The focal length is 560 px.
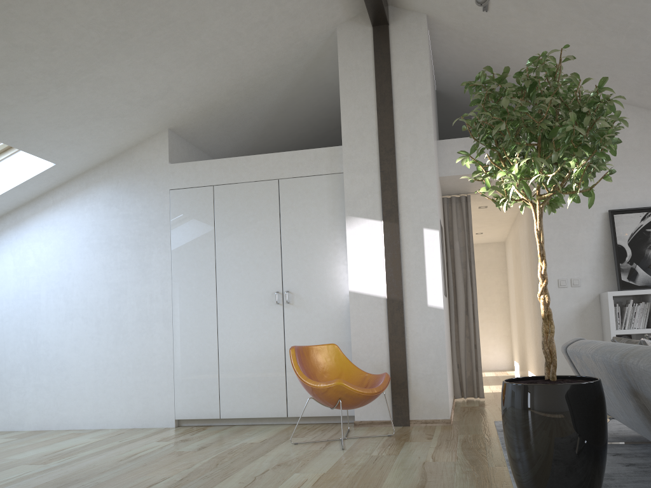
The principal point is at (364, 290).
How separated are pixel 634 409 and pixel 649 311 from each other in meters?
2.61

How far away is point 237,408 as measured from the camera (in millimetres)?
5146

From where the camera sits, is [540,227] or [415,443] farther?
[415,443]

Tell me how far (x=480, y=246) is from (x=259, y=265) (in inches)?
235

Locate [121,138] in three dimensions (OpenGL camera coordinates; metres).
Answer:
(-2.27, 1.42, -5.28)

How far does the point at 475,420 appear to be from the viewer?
15.9ft

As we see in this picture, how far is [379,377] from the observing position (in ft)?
14.4

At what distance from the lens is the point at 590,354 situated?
303cm

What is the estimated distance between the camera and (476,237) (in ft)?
31.5

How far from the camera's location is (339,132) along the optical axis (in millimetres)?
7195

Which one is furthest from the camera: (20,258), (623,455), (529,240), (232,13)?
(529,240)

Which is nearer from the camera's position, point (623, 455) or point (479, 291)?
point (623, 455)

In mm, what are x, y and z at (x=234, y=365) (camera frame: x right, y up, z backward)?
(-1195, -687, -5175)

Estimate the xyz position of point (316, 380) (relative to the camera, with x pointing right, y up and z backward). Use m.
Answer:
(-0.37, -0.70, -4.39)

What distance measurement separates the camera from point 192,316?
5.28m

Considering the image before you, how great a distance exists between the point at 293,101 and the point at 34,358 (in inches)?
144

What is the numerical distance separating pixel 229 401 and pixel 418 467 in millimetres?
2440

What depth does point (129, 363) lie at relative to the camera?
536cm

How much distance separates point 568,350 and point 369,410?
179cm

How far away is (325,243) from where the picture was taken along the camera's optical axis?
5.09 m

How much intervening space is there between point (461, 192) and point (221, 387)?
3.32 metres

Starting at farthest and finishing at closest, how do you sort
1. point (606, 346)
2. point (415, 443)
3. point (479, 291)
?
point (479, 291)
point (415, 443)
point (606, 346)
